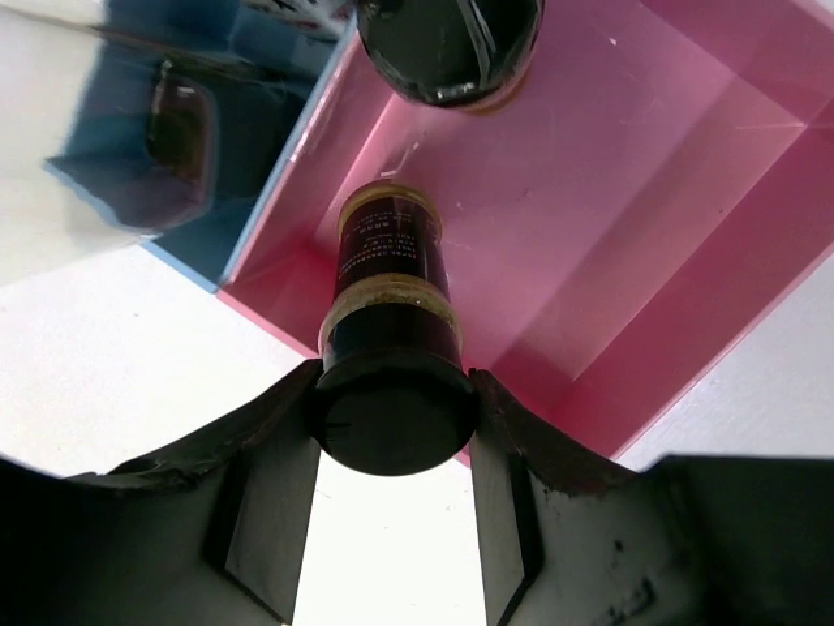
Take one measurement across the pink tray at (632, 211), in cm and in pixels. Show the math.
Actual span ≈ 15.3 cm
Edge pixels: (323, 99), (815, 264)
Span in pixels = √((815 - 323)² + (264 - 99)²) = 519 px
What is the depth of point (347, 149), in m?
0.206
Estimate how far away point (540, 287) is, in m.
0.232
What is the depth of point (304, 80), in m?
0.204
